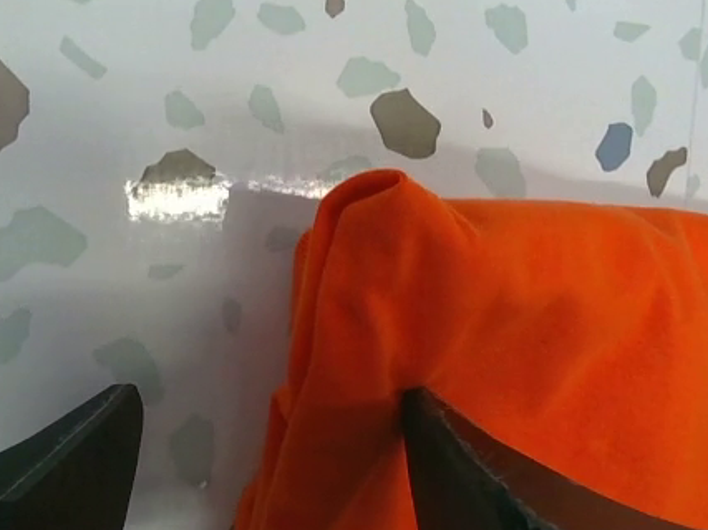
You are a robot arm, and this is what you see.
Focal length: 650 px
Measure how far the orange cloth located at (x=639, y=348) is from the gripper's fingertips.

The orange cloth located at (x=639, y=348) lies roughly 9.9 cm from the fingertips.

